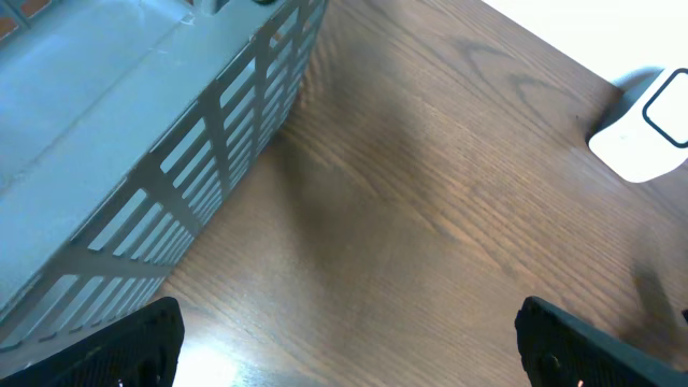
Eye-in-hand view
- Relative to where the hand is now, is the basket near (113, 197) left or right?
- left
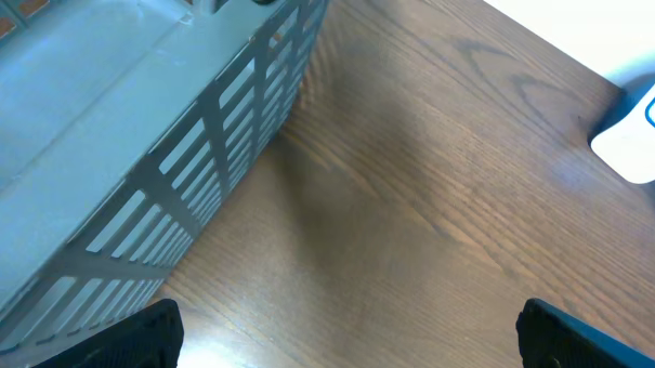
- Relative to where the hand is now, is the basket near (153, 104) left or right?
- left
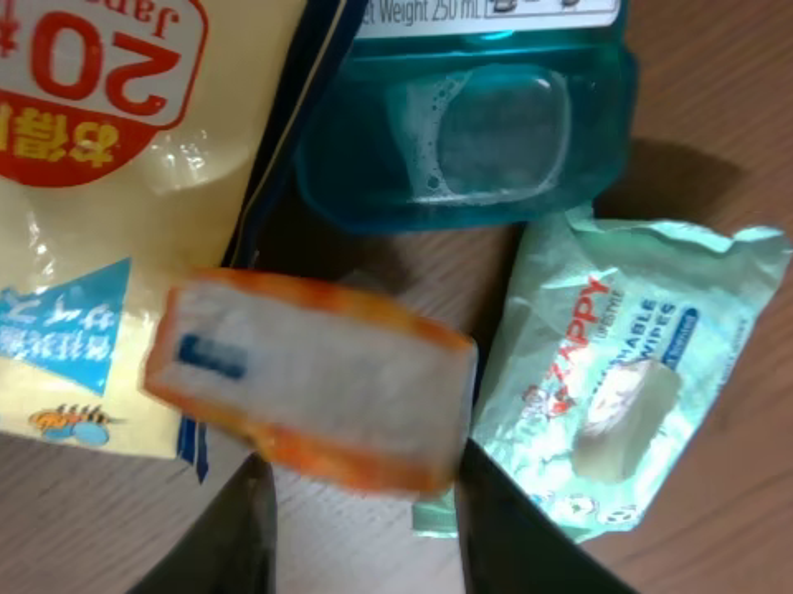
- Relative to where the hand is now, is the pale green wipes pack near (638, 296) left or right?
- right
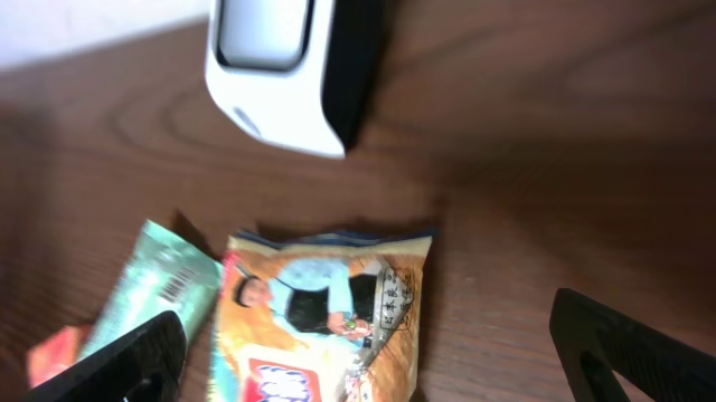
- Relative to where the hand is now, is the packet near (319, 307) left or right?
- left
